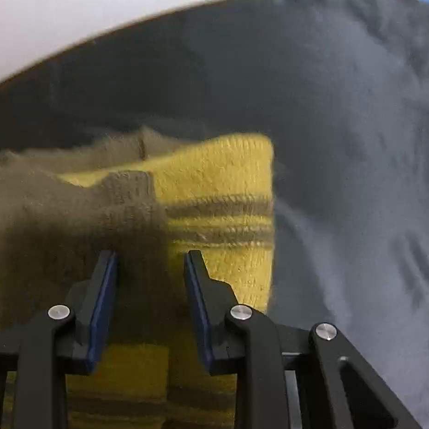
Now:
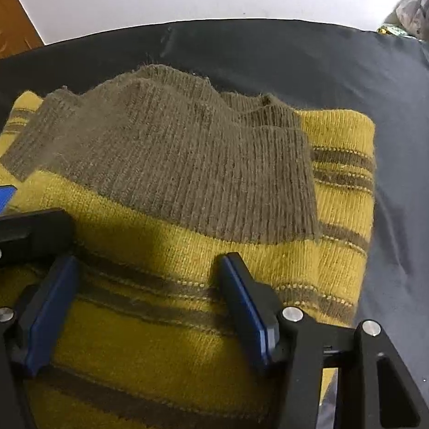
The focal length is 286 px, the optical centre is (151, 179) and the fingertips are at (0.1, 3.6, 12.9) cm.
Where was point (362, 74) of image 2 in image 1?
[272, 57]
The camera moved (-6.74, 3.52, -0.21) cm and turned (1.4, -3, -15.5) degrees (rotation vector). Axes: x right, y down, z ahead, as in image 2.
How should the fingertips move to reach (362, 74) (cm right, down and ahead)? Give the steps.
Match in image 1: (272, 57)
Lens distortion: too large to triangulate
Depth by eye: about 20.3 cm
Right of the camera: about 20.2 cm
Down from the camera: about -10.0 cm
Offset = (right, down, depth) - fingertips = (20.2, -10.0, 20.3) - (0.1, 3.6, 12.9) = (20.1, -13.6, 7.4) cm
Between the fingers? no
